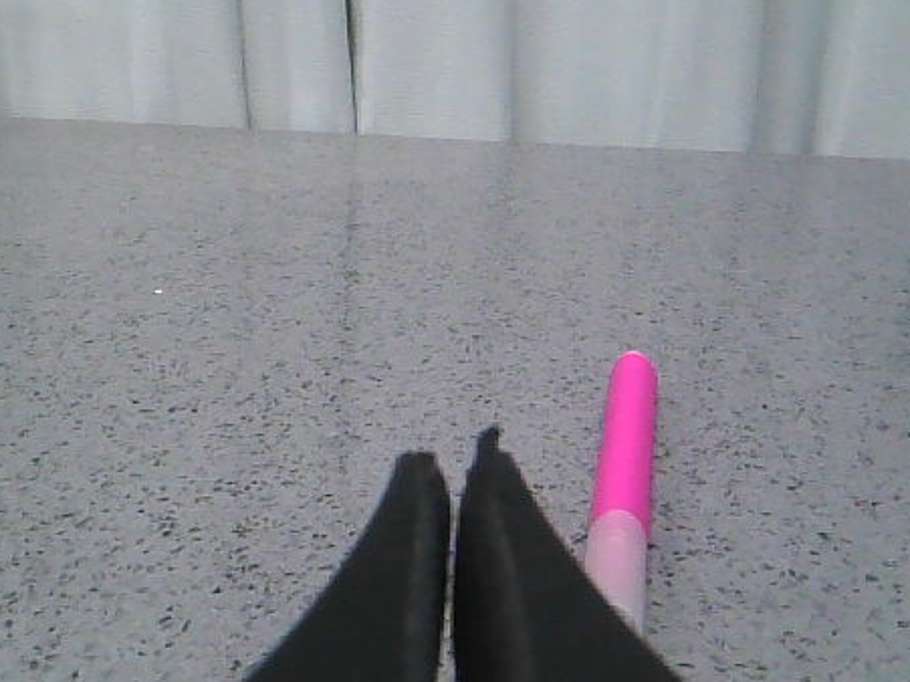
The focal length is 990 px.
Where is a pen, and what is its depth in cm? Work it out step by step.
Position in the image: (624, 481)
Endpoints: (595, 488), (649, 492)
Size in pixels = √((649 - 595)² + (492 - 488)²) = 54 px
Real size ≈ 1.5 cm
Distance = focal length · real size / size in pixels = 990 · 1.5 / 54 = 27.5 cm
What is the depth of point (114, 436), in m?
0.314
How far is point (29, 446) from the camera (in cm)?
30.8
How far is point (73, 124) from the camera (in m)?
0.666
